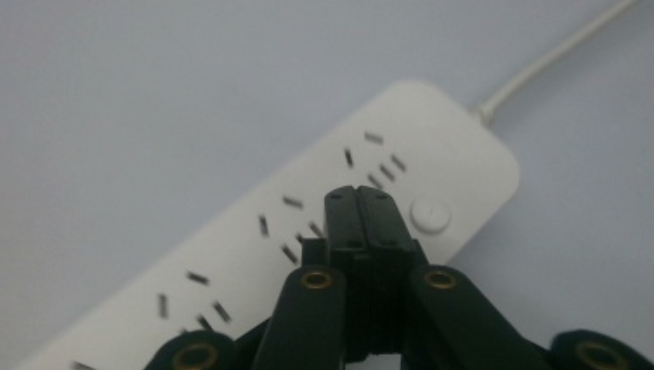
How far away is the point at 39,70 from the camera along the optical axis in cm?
18.8

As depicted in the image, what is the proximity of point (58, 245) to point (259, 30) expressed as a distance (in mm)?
145

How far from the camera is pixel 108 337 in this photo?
0.12 metres

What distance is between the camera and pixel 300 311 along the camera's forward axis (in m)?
0.06

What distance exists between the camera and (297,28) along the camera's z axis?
211mm

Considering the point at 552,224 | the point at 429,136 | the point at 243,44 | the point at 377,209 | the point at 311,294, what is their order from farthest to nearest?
the point at 243,44 > the point at 552,224 > the point at 429,136 > the point at 377,209 > the point at 311,294

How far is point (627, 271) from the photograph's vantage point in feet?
0.56

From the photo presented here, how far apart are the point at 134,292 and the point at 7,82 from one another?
144mm

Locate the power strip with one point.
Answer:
(295, 264)

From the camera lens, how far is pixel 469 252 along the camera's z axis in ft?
0.55

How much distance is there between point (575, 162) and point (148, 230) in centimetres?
20.5

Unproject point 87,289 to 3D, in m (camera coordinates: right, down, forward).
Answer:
(-0.098, 0.042, 0.149)

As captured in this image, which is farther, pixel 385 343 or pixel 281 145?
pixel 281 145

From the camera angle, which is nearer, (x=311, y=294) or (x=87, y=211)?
(x=311, y=294)

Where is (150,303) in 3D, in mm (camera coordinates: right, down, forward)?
(-58, 39, 120)

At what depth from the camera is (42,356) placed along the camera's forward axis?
0.11 m

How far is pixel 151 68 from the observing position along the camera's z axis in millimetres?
194

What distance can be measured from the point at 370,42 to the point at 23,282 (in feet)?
0.65
